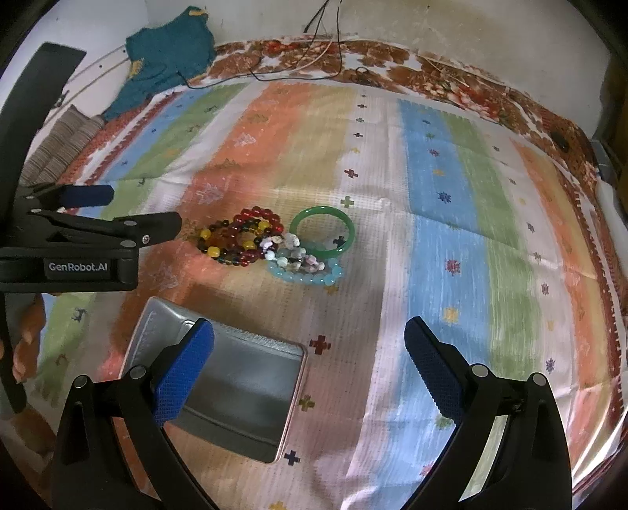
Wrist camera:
1. Can you tell how far the striped cloth at 443,251 is from the camera? Measure in centimeters.
26.3 cm
2. Range to the metal tin at 243,388? Measure in centimeters.
19.3 cm
3. How do the spot at 353,189 and the spot at 377,383 compare, which is closer to the camera?
the spot at 377,383
4. What depth does the camera see the spot at 283,166 at? Measure in centimeters.
33.5 cm
5. Distance of the spot at 305,351 from the lens? Measure in centimeters.
15.2 cm
6. The spot at 159,125 and the spot at 280,70: which of them is farther from the lens?
the spot at 280,70
7. Distance of the spot at 196,65 from the lens? Measure in centimeters.
56.9 cm
8. Please give distance of the metal tin at 243,388 from the striped cloth at 443,251. Measure in centimeters.
26.6 cm
